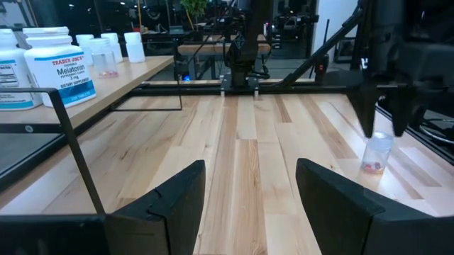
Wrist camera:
If the white cap at 133,37 and the bottle at 54,59 swapped places, would the white cap at 133,37 look smaller to the camera afterward?
1: yes
2: no

2

If an object at the centre and the white cap at 133,37 were listed from right to left, would the white cap at 133,37 be listed before or after the centre object?
1: after
2: before

1

Is the right half of the image free of the bottle at 54,59?
1: no
2: yes

2

Which direction, right or left, would you tug the white cap at 133,37 to get it farther from the middle of the image?
1: left
2: right

1

